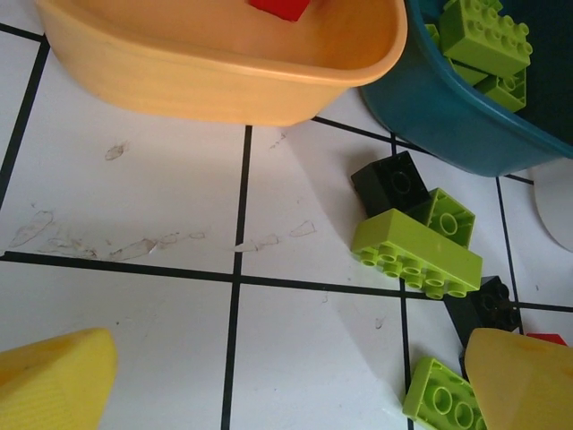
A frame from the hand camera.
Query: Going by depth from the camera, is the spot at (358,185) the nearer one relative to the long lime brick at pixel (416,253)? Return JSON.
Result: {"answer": false}
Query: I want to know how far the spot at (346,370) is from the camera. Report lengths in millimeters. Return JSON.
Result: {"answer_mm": 178}
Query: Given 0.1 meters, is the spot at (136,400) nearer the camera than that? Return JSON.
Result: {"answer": false}
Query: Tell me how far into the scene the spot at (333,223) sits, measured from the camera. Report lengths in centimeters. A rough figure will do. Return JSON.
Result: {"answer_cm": 20}
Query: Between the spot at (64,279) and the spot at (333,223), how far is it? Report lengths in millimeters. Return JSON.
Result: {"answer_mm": 131}
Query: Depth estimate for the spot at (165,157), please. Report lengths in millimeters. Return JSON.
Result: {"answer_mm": 170}
